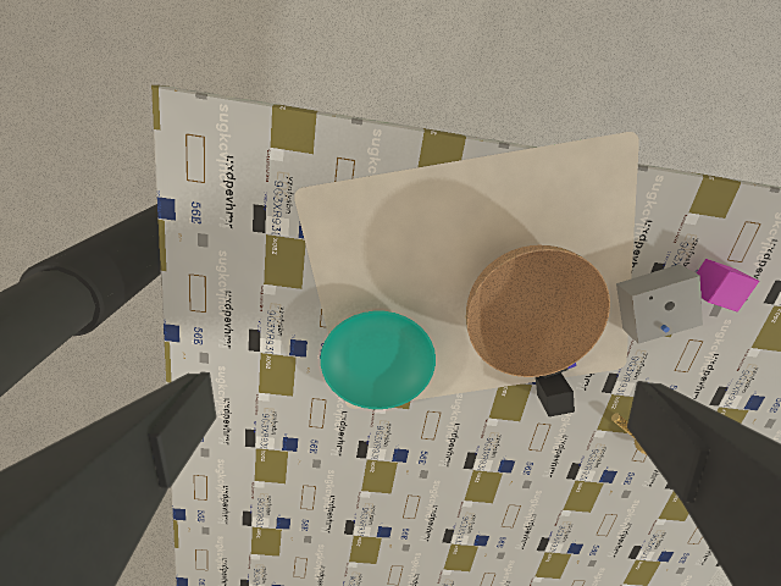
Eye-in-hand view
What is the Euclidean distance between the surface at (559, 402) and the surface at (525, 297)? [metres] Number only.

0.134

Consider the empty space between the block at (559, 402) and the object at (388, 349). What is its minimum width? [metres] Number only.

0.134

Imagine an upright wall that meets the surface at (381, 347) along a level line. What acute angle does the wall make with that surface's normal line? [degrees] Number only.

0

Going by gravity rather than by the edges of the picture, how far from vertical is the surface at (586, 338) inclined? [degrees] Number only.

9

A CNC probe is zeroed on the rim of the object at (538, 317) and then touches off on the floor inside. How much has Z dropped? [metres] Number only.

0.054

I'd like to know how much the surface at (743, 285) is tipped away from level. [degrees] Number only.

0

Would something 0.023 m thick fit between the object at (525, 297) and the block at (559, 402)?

Yes.

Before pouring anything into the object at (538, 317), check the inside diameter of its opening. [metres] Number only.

0.146

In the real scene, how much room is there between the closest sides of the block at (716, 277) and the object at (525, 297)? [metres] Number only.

0.121

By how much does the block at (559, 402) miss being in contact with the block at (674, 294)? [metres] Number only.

0.090

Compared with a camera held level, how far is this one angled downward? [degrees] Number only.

66

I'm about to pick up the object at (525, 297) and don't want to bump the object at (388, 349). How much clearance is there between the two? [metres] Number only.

0.046

